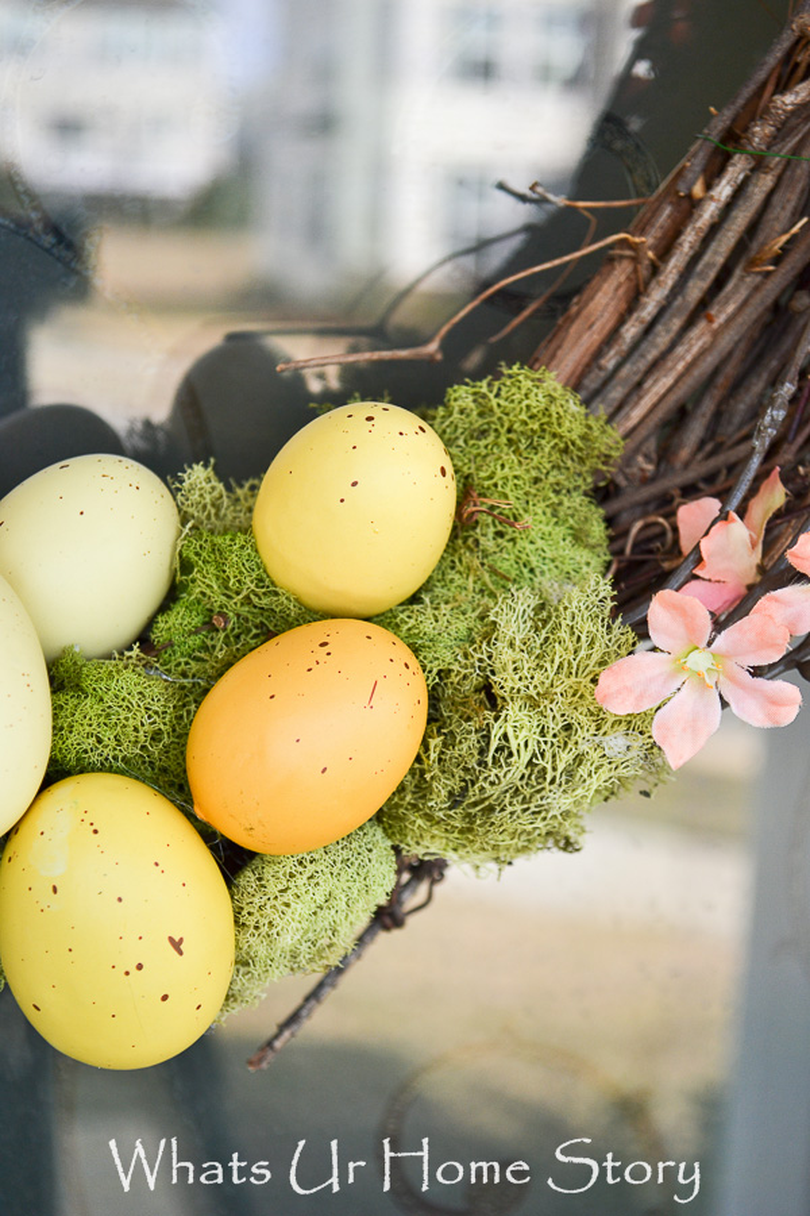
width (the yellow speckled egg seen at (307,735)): 53 mm.
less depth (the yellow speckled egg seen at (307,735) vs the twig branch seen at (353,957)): The yellow speckled egg.
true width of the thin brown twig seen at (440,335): 3 mm.
